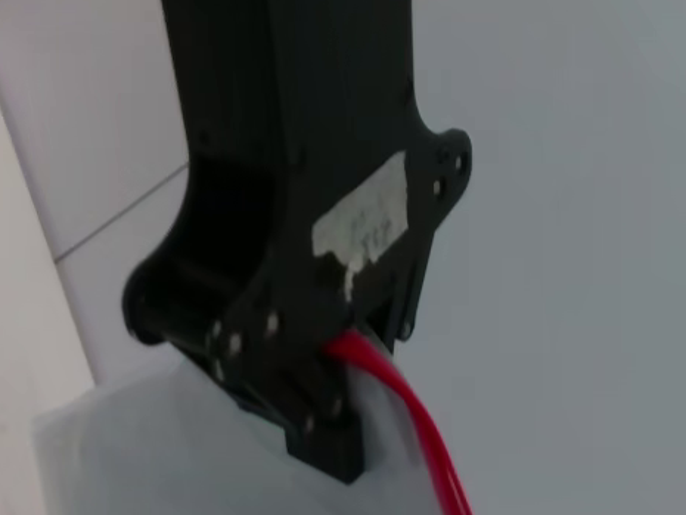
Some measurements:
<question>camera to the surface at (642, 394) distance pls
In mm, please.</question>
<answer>approx. 434 millimetres</answer>
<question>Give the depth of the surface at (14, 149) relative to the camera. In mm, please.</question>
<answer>approx. 678 millimetres</answer>
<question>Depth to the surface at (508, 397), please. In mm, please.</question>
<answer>approx. 457 millimetres</answer>
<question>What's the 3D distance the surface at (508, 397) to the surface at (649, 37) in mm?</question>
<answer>approx. 206 millimetres</answer>
